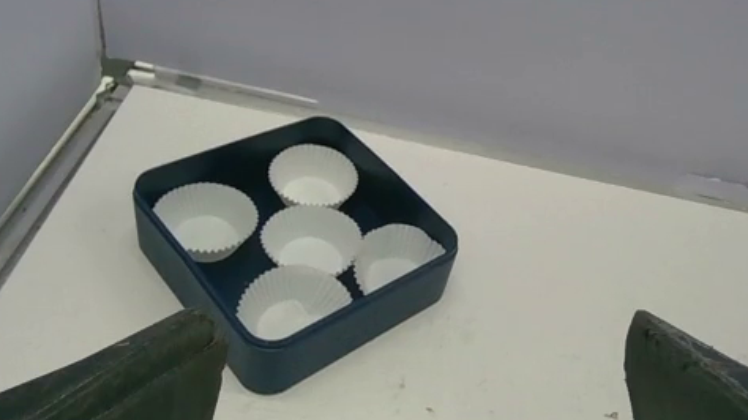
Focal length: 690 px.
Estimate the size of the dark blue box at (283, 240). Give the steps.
True size ~ 19.9 cm
Endpoints: (180, 301), (397, 174)
Size in the image = sqrt((397 - 180)**2 + (301 - 174)**2) = 251 px
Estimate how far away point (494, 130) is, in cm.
72.5
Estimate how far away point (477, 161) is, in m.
0.695
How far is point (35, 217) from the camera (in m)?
0.535
